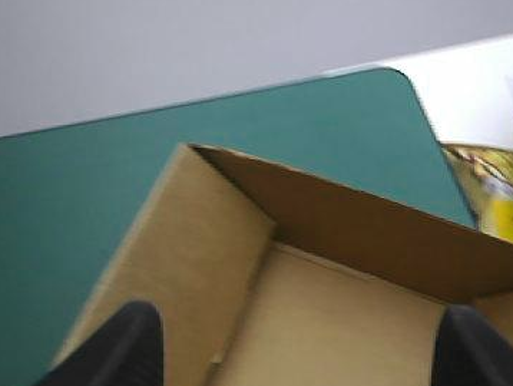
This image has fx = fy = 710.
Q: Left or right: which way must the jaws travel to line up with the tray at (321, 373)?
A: Right, no doubt.
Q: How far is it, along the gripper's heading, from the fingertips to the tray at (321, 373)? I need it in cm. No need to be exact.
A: Roughly 34 centimetres.
